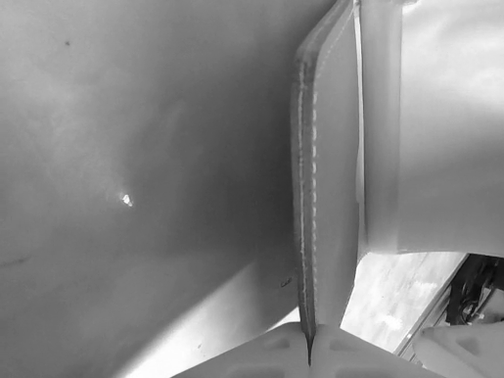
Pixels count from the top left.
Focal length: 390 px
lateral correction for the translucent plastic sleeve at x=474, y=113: Right
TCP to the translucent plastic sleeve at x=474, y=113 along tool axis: 5 centimetres
